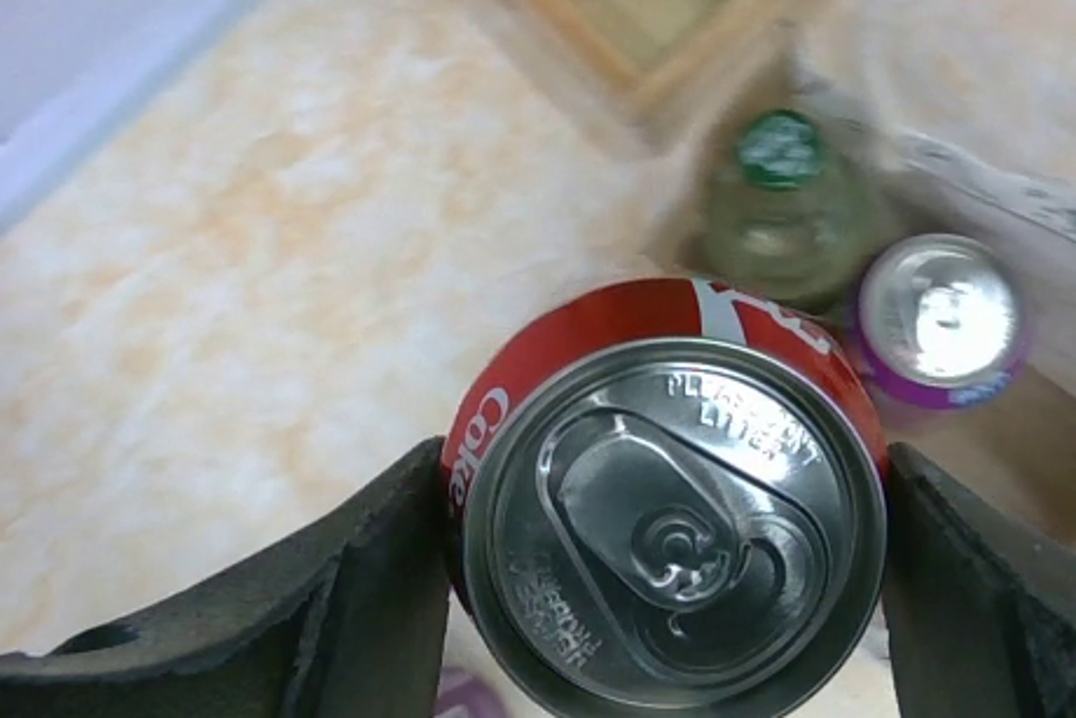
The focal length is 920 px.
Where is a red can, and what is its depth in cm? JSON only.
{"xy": [663, 459], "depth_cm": 11.7}
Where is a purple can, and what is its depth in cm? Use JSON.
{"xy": [939, 323], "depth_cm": 31.4}
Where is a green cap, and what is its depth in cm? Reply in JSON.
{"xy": [777, 150], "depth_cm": 27.6}
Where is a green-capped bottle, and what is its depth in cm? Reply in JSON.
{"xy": [791, 218], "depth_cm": 29.6}
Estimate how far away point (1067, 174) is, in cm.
43.0
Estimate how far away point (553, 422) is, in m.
0.12
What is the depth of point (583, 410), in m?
0.12
